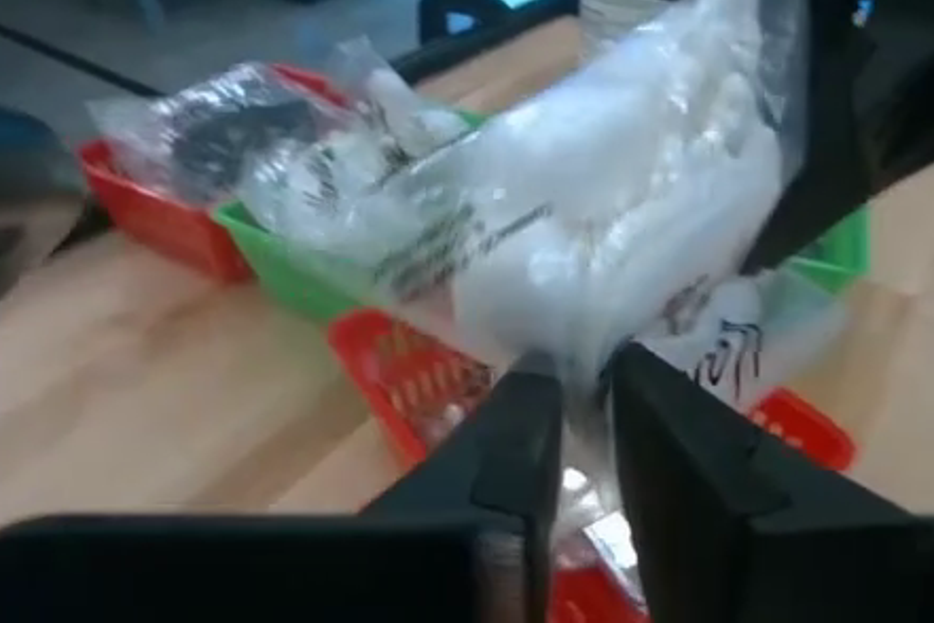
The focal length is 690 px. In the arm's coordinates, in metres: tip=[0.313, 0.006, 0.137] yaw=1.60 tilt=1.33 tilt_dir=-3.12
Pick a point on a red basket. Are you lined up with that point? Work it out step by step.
Red basket: at (407, 369)
Going straight down, the gripper lands at: (595, 367)
Error right in the picture ≈ -0.057 m
Error up in the picture ≈ 0.121 m
Picture right, in the arm's axes = (cos(yaw), sin(yaw)) = (cos(1.60), sin(1.60)) = (-0.029, 1.000)
Picture up, in the arm's axes = (-sin(yaw), cos(yaw)) = (-1.000, -0.029)
Move = error right × picture right + error up × picture up = -0.057 × (-0.029, 1.000) + 0.121 × (-1.000, -0.029) = (-0.119, -0.061) m
Goal = tip + move = (0.313, 0.006) + (-0.119, -0.061) = (0.194, -0.055) m
Length of the move = √((-0.119)² + (-0.061)²) = 0.134 m
Lined up (within 0.02 m)? 0.134 ≥ 0.02, so no
